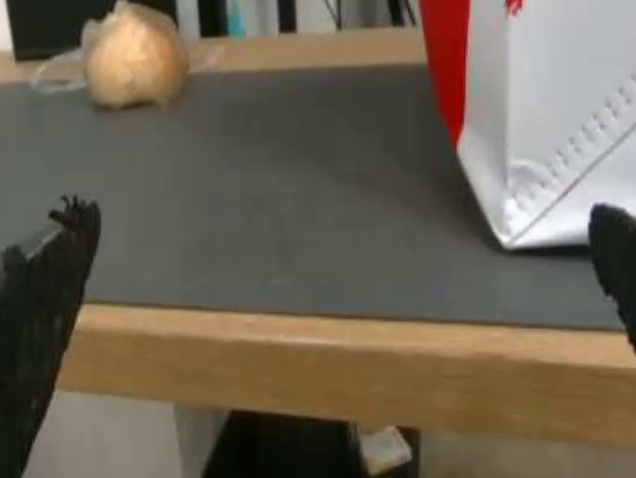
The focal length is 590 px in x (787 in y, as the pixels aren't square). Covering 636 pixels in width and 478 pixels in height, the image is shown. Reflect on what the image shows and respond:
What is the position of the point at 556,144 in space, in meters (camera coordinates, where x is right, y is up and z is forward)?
(0.093, 0.028, 0.231)

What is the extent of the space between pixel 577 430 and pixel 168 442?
106.4 cm

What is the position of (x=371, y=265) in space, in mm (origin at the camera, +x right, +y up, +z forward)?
(24, -8, 261)

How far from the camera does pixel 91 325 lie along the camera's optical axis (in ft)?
0.795

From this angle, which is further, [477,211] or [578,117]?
[477,211]

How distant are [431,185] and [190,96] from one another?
0.291 meters

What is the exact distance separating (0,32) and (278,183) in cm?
81.8

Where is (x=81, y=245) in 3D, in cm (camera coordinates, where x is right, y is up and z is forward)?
(-4.7, -0.1, 11.6)

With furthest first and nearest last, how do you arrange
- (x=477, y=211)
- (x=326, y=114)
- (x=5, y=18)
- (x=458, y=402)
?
1. (x=5, y=18)
2. (x=326, y=114)
3. (x=477, y=211)
4. (x=458, y=402)

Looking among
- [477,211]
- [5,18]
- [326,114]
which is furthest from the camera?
[5,18]

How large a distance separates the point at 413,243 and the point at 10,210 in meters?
0.242

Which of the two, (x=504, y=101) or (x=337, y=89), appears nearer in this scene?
(x=504, y=101)

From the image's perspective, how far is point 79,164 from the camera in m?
0.406

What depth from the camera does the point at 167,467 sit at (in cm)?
118.1

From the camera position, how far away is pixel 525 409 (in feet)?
0.693

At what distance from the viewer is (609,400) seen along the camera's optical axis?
204 mm

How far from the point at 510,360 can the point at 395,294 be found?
0.168 ft

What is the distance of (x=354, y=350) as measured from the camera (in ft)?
0.720

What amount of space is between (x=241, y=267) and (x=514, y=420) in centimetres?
12.5

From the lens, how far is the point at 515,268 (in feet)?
0.812

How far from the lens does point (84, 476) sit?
124.0cm

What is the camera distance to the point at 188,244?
291 mm

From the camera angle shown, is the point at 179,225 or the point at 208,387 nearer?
the point at 208,387
